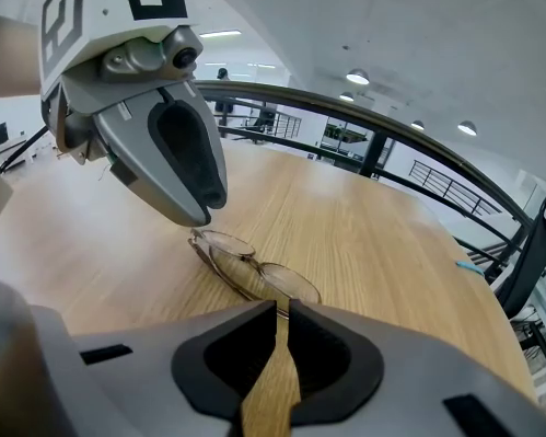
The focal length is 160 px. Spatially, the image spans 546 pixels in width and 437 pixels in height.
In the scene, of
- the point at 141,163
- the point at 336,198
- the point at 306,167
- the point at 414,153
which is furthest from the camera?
the point at 414,153

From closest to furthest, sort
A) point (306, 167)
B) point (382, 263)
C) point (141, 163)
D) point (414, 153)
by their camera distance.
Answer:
point (141, 163) < point (382, 263) < point (306, 167) < point (414, 153)

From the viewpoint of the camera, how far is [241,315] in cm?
8.5

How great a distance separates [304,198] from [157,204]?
0.825 feet

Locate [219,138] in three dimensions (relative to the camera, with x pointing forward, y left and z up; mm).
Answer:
(147, 52, 76)

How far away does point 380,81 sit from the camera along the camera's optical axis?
11.507 ft

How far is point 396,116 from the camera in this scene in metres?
4.154

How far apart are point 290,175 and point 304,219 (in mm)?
191

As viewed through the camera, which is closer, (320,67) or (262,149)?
(262,149)

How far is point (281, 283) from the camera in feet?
0.490

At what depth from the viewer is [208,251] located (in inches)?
6.50

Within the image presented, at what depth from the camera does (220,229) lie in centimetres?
19.8

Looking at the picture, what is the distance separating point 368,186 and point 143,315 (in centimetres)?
57.9

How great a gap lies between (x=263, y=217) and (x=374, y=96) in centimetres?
639.3

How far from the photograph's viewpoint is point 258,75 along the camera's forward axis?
3.853m

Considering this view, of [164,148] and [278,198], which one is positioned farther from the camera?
[278,198]

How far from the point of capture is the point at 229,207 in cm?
24.1

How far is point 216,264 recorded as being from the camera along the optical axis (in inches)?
6.08

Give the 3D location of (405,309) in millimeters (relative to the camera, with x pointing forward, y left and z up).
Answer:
(135, -142, -99)

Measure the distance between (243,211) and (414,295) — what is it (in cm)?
25.3

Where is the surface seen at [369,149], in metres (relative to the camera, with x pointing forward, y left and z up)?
(0.626, -0.417, 0.303)

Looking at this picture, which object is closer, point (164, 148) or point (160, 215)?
point (164, 148)

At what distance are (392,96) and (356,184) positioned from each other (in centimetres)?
612.7
